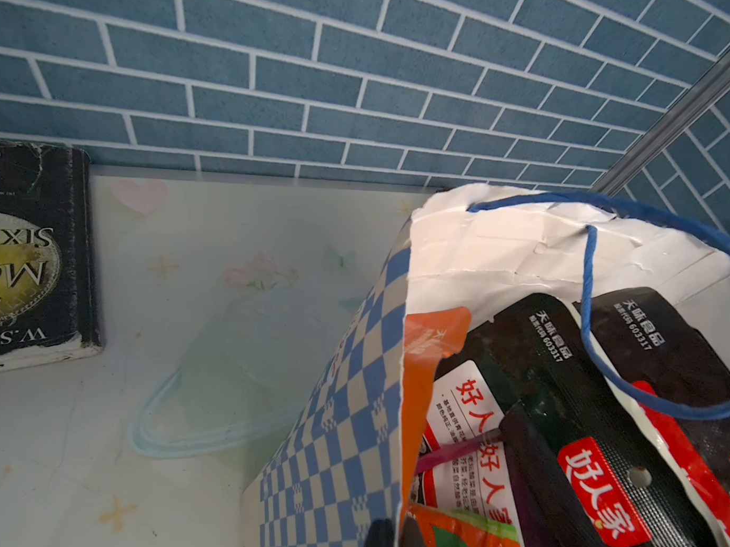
Does the dark book near (0, 310) lie left or right of the jaws?
Answer:
left
I'd like the distance from the camera to the dark book near (0, 310). [m] Digits only.
Answer:
0.283
